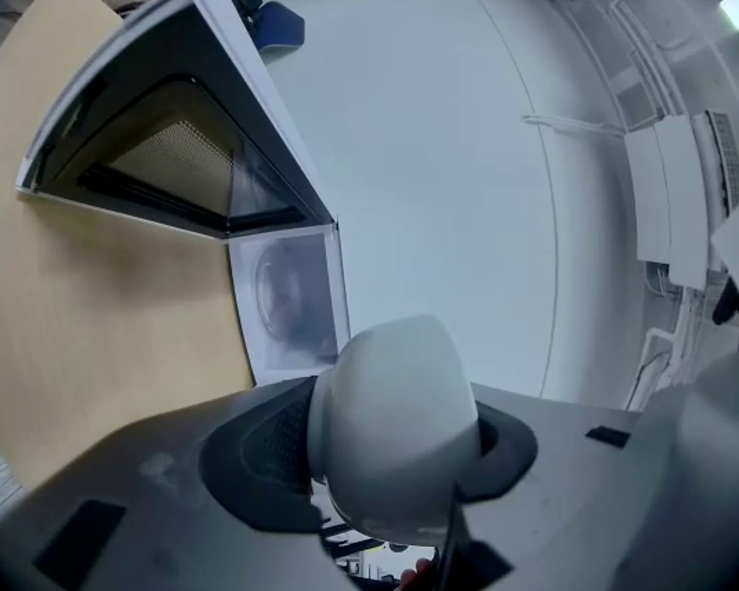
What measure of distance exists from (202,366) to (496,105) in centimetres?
152.8

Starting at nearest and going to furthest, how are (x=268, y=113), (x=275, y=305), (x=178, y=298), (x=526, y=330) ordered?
1. (x=268, y=113)
2. (x=178, y=298)
3. (x=275, y=305)
4. (x=526, y=330)

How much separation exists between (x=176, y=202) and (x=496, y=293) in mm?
1161

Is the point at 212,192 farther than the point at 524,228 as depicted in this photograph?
No

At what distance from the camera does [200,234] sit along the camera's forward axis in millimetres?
287

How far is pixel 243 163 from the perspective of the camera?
127 mm

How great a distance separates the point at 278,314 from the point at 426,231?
2.319 feet

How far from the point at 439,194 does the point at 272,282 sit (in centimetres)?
79.3

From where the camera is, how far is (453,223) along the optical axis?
0.872 m

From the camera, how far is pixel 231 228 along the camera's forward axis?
0.976ft

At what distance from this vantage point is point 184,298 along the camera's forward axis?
25.6 cm

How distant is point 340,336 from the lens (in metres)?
0.382

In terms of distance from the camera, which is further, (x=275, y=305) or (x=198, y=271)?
(x=275, y=305)

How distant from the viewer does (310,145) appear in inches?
30.46

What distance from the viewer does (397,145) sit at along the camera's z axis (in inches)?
31.00

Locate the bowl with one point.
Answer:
(391,434)

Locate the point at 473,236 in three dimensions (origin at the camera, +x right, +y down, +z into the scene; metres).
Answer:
(0.483, -0.266, 0.888)

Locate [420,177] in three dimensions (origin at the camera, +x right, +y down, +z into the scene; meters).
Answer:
(0.230, -0.519, 0.823)
